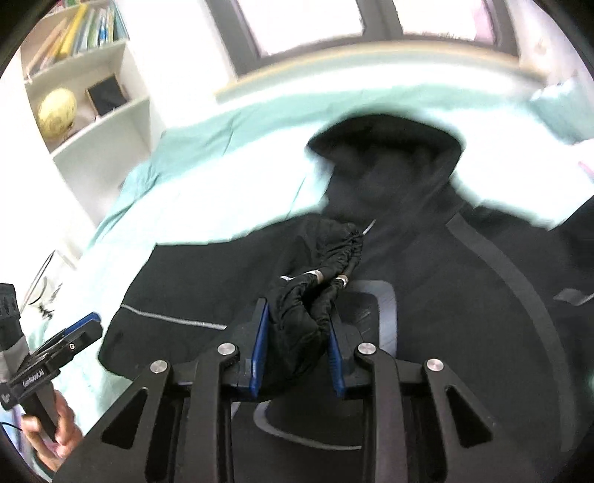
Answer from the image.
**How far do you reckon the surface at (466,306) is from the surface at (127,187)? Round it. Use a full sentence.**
A straight line from the surface at (466,306) to the surface at (127,187) would be 103 cm long.

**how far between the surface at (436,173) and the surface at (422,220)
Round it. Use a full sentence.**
The real-world distance between the surface at (436,173) and the surface at (422,220) is approximately 10 cm.

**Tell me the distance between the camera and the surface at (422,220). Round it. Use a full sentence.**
The camera depth at the surface at (422,220) is 27 cm.

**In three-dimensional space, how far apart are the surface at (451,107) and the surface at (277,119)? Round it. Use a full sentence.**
The distance from the surface at (451,107) to the surface at (277,119) is 58 cm.

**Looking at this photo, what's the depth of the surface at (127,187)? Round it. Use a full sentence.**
Relative to the camera, the surface at (127,187) sits at a depth of 70 cm.

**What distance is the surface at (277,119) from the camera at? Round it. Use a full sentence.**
Looking through the camera, the surface at (277,119) is about 67 cm away.

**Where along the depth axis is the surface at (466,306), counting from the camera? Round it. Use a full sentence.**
From the look of it, the surface at (466,306) is 18 cm from the camera.

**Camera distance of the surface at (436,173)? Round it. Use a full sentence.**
In this image, the depth of the surface at (436,173) is roughly 29 cm.

